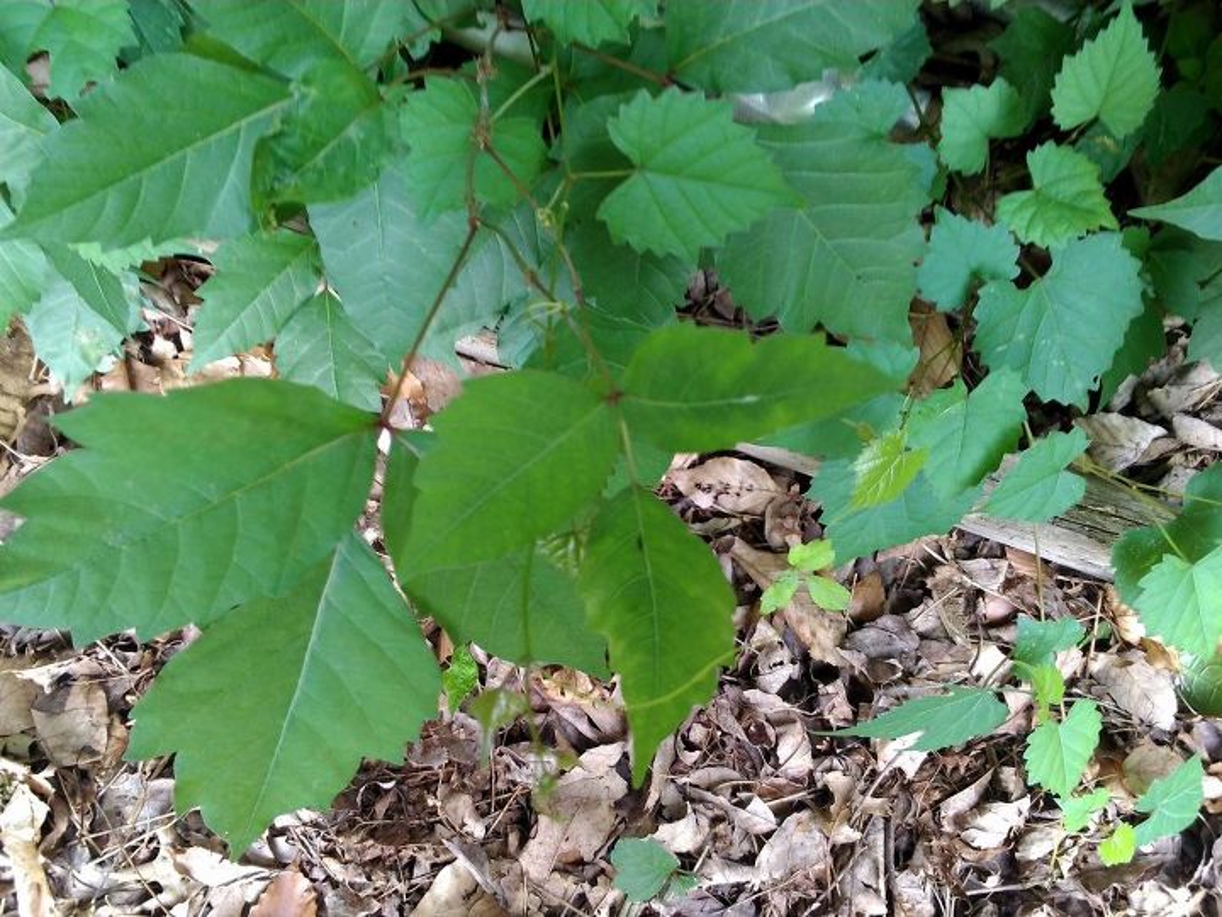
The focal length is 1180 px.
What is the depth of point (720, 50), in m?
0.465
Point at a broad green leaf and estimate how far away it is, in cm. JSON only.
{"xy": [291, 697], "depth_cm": 43.7}
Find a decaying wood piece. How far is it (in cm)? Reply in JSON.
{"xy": [1041, 539], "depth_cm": 71.7}
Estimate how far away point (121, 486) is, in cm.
38.9
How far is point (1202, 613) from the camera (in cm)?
60.2
